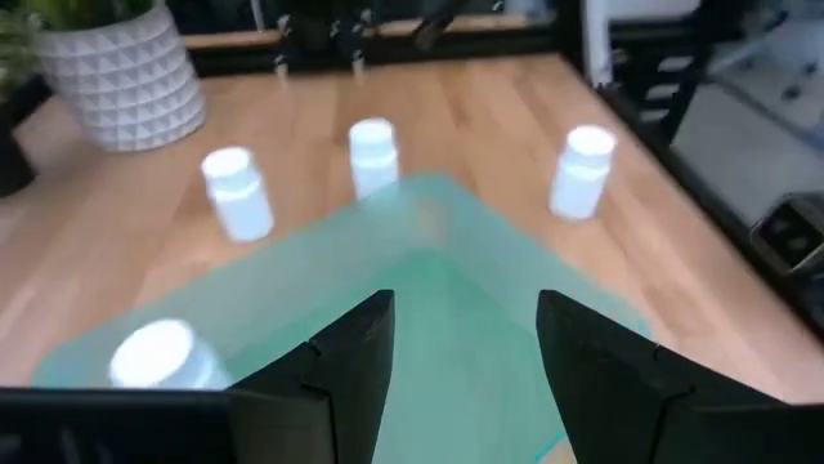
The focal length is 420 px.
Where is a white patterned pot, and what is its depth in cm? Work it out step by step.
Pixel: (122, 77)
Edges: (107, 25), (141, 149)
Size in the image = √((141 − 107)² + (149 − 25)²) = 129 px
Physical size ≈ 12.0 cm
Distance from the camera = focal length × physical size ÷ size in the image = 420 × 12.0 ÷ 129 = 39.1 cm
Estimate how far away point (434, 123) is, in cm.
48.2
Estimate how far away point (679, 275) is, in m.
0.322
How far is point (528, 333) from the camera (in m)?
0.284
